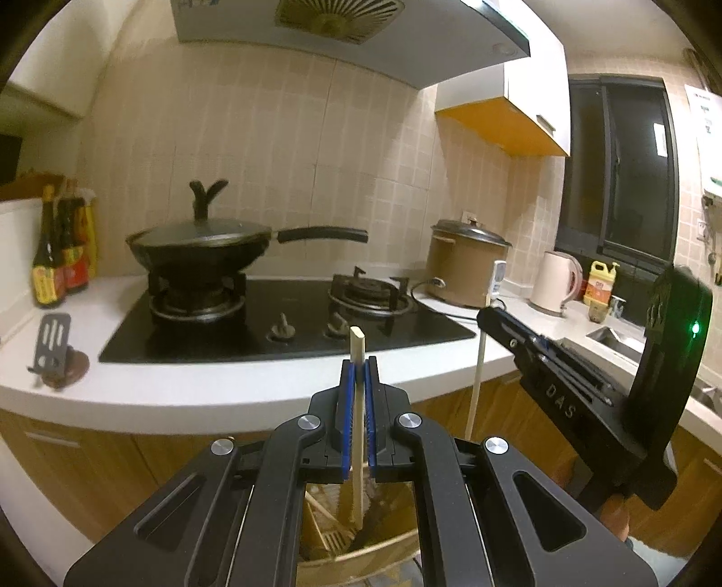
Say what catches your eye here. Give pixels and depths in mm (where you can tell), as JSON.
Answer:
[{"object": "tan utensil basket", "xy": [361, 558]}, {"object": "black gas hob", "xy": [289, 325], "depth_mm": 454}, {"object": "lidded wok", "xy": [203, 249], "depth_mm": 381}, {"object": "brown rice cooker", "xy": [465, 267], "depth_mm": 763}, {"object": "kettle", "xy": [555, 282], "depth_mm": 868}, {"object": "pale wooden chopstick", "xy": [357, 434]}]

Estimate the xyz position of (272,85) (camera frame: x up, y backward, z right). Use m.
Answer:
(0.647, -0.626, -0.267)

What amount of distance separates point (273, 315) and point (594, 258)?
1.46m

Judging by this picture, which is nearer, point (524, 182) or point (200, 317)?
point (200, 317)

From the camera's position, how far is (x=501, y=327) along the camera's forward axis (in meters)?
0.16

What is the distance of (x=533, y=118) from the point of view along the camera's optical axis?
67.1cm

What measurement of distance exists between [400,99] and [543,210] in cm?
83.6

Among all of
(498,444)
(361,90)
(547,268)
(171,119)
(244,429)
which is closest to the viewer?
(498,444)

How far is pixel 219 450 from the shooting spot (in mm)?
61

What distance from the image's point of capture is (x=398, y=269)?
1.03 m

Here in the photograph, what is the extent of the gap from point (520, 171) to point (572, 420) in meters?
1.40

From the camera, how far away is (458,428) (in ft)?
1.88

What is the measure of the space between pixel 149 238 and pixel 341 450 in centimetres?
48.1

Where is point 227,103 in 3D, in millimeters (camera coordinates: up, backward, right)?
(573, -592, -390)

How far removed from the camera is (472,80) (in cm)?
69.1

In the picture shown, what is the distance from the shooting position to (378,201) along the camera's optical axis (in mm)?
918

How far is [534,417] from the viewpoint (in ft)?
2.52

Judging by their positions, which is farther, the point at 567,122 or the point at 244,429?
the point at 567,122
